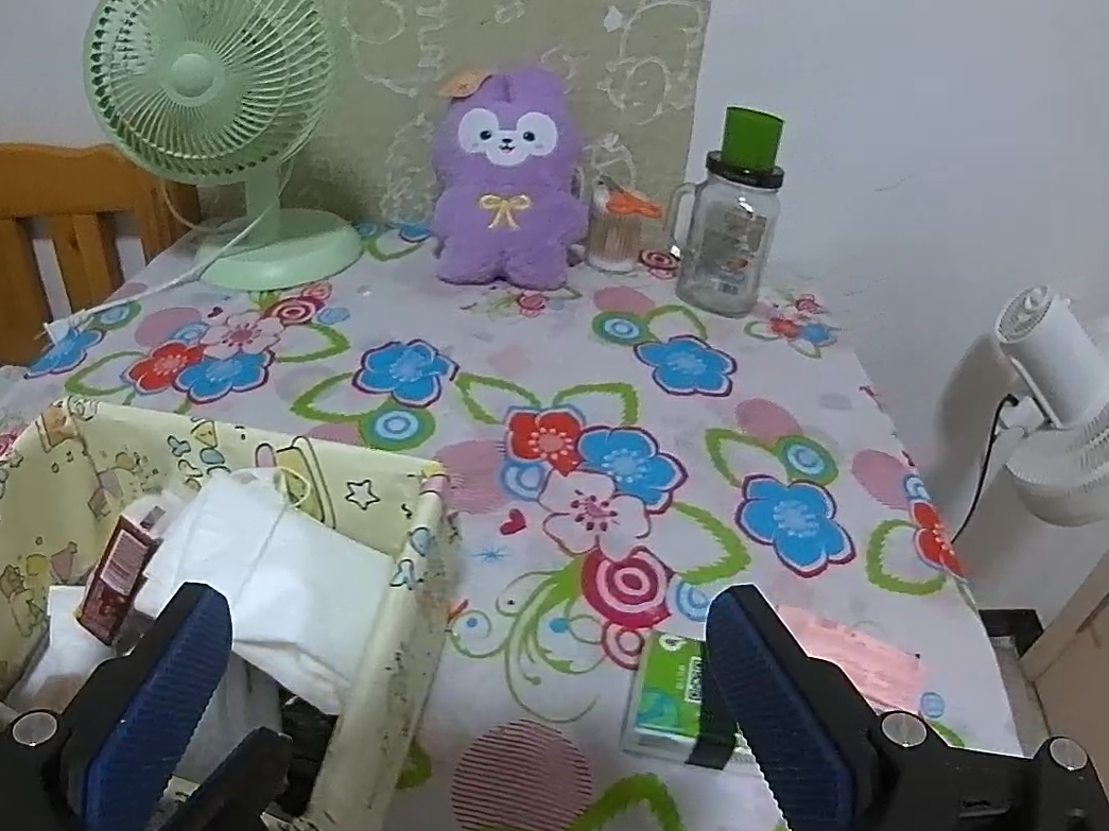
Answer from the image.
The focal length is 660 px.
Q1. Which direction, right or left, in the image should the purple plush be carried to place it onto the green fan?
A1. left

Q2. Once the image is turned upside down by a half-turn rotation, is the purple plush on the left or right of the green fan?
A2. left

